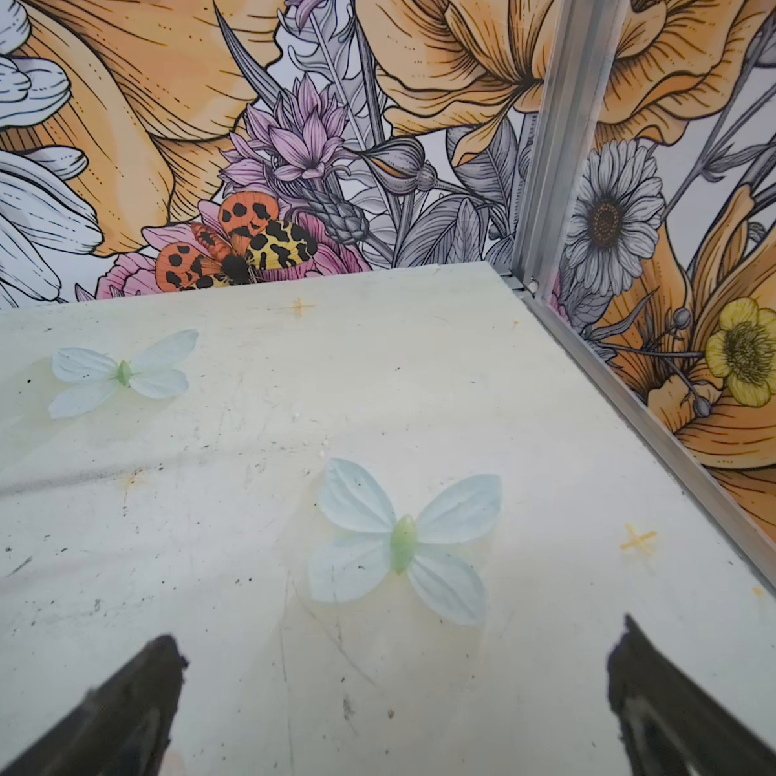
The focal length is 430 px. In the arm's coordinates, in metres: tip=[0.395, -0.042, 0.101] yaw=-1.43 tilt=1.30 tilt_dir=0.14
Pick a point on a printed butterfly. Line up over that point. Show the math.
Printed butterfly: at (401, 537)
Where the gripper would land: (389, 764)
Offset right in the image ≈ 0.006 m
Offset up in the image ≈ 0.087 m
Image right, in the arm's axes = (cos(yaw), sin(yaw)) = (cos(-1.43), sin(-1.43)) = (0.140, -0.990)
Image up, in the arm's axes = (-sin(yaw), cos(yaw)) = (0.990, 0.140)
Move = offset right × image right + offset up × image up = 0.006 × (0.140, -0.990) + 0.087 × (0.990, 0.140) = (0.087, 0.006) m
New position = tip + move = (0.395, -0.042) + (0.087, 0.006) = (0.482, -0.036) m
Distance to move = √(0.087² + 0.006²) = 0.087 m
Lined up to begin with (within 0.02 m)? 0.087 ≥ 0.02, so no
